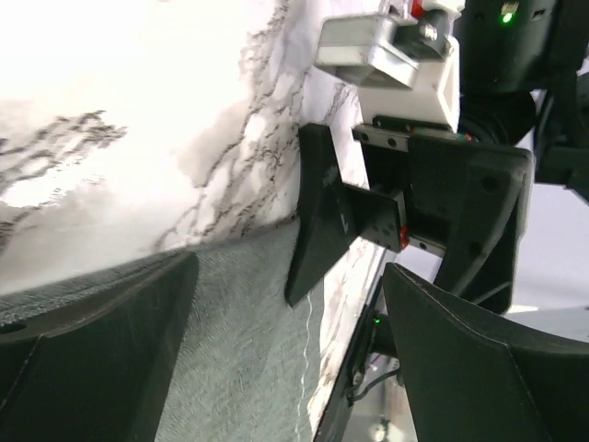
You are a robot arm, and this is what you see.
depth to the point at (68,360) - 78 millimetres
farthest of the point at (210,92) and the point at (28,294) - The point at (210,92)
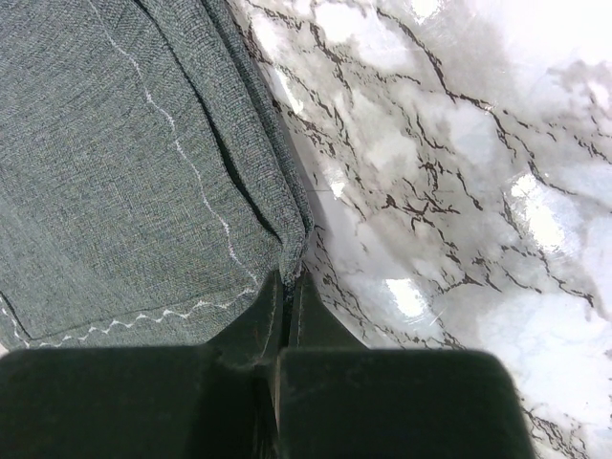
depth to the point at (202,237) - 160 millimetres
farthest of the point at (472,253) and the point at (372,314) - The point at (372,314)
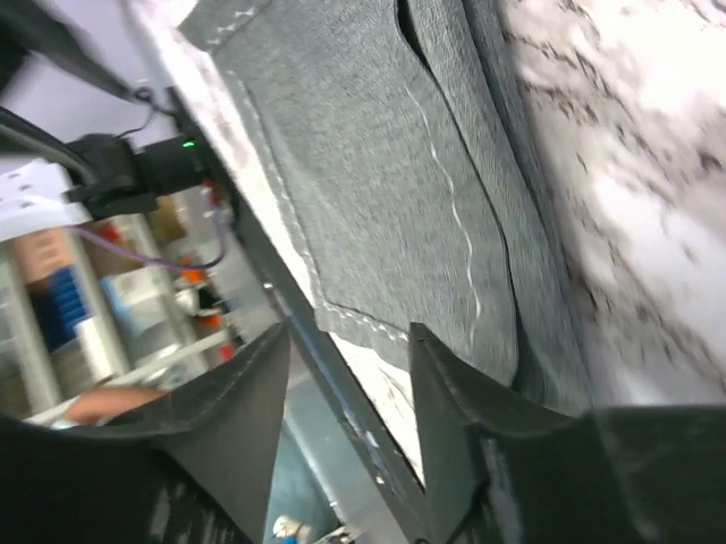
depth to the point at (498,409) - 77 millimetres
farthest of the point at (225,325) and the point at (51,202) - The point at (225,325)
